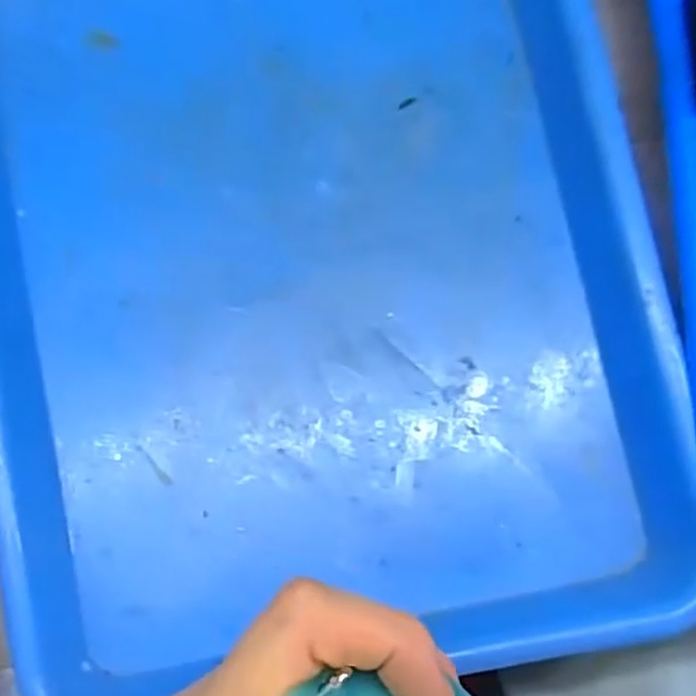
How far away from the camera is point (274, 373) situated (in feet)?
0.921

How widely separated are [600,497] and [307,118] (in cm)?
19.0

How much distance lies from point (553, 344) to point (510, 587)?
0.307 ft

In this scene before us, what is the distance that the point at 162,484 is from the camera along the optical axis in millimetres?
267

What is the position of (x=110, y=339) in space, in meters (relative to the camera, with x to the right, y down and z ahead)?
(-0.094, -0.001, 0.281)

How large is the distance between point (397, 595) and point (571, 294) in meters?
0.132

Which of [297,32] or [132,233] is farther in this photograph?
[297,32]

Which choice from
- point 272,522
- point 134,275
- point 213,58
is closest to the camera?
point 272,522

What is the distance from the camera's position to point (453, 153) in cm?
30.7

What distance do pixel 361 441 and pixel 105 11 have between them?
20.8cm

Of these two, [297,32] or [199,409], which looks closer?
[199,409]

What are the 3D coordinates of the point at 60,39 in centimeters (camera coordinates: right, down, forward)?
(-11.9, -12.1, 31.3)

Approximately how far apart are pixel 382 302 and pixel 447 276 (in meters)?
0.027

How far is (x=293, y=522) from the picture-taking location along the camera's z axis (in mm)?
263

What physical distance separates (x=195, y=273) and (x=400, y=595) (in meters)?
0.150

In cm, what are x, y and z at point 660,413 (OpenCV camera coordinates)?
(10.7, 2.5, 25.6)

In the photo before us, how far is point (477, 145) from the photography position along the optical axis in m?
0.307

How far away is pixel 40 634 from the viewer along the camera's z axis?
23.0cm

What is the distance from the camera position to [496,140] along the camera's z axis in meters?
0.307

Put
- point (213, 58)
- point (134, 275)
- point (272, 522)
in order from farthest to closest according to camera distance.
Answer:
1. point (213, 58)
2. point (134, 275)
3. point (272, 522)

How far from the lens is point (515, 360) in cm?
28.3

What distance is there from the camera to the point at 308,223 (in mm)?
299

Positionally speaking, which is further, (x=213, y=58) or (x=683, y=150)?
(x=213, y=58)
